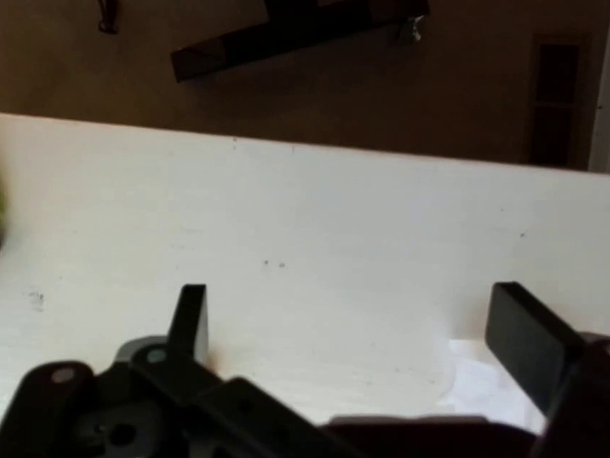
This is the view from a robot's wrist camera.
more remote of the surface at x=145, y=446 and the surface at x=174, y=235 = surface at x=174, y=235
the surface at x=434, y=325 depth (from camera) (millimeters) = 303
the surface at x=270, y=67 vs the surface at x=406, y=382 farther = surface at x=270, y=67
